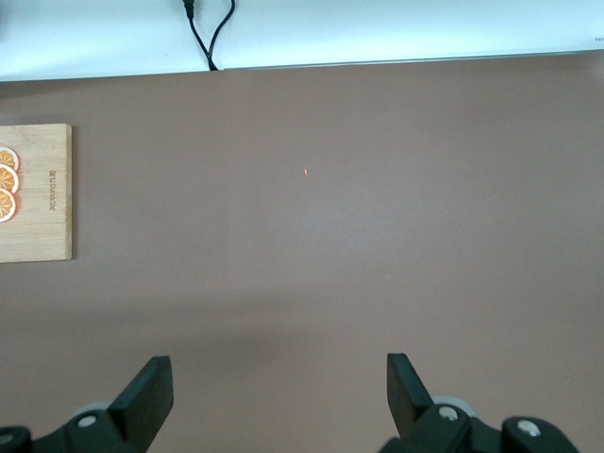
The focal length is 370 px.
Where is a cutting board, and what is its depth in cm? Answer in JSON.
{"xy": [36, 231], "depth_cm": 62.2}
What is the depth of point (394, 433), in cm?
60.2
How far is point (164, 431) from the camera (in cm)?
60.7
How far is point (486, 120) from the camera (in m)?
0.65
